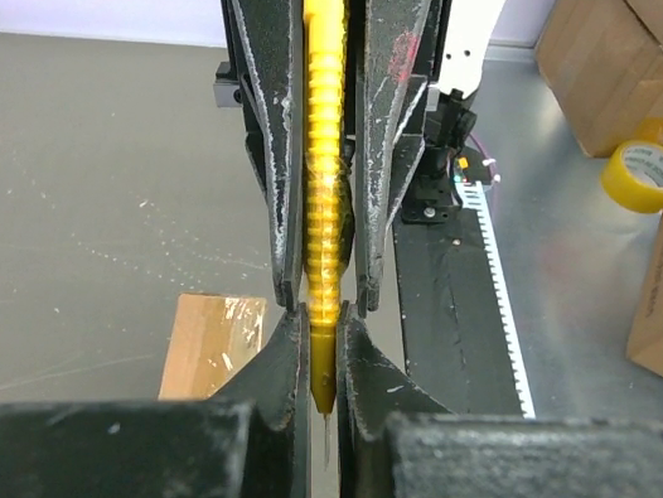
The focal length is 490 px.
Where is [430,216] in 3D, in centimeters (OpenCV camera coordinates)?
(12.5, -4.1, 62.6)

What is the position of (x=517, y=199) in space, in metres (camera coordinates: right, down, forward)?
(0.251, -0.066, 0.670)

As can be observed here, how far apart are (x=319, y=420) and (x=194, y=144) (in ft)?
1.334

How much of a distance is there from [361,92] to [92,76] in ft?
2.455

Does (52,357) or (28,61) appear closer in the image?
(52,357)

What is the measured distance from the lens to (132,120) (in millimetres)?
689

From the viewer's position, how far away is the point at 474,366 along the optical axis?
0.528 meters

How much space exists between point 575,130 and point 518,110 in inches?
3.50

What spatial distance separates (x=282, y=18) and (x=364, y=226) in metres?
0.054

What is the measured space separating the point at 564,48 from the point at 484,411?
1.887 ft

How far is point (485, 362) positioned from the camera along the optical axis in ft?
1.743

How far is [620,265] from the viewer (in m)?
0.625

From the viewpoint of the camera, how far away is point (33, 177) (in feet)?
2.024

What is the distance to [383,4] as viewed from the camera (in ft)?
0.385

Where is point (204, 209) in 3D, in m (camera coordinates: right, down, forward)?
(-0.159, -0.049, 0.614)

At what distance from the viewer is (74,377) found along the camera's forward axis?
0.483 metres

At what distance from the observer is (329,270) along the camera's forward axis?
12.6 centimetres

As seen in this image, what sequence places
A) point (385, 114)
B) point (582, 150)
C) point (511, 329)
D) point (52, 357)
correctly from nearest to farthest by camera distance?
point (385, 114) < point (52, 357) < point (511, 329) < point (582, 150)

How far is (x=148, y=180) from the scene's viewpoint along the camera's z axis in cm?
63.1

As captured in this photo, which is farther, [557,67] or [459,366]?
[557,67]

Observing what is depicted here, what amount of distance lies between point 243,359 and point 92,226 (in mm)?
364

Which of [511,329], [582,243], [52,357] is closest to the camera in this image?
[52,357]

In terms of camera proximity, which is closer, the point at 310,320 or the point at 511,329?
the point at 310,320
